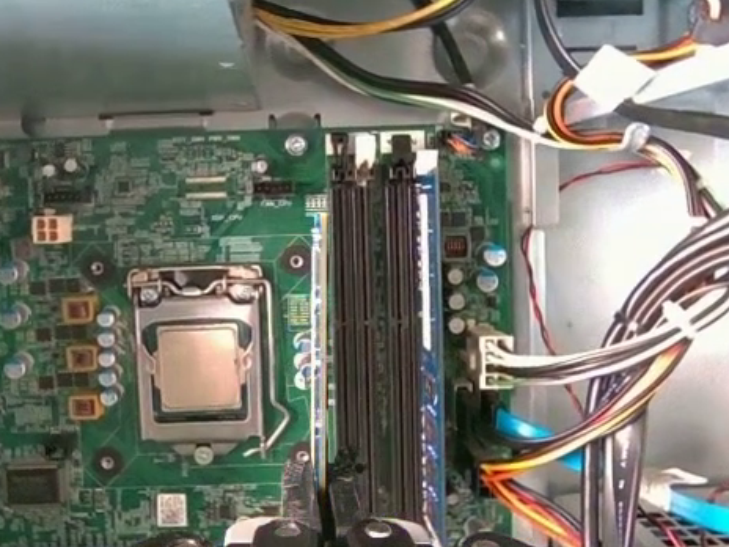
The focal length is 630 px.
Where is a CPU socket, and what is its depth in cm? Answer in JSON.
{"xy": [201, 318], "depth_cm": 23.1}
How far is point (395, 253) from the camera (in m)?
0.228
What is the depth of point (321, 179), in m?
0.234
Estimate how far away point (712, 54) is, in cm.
14.2
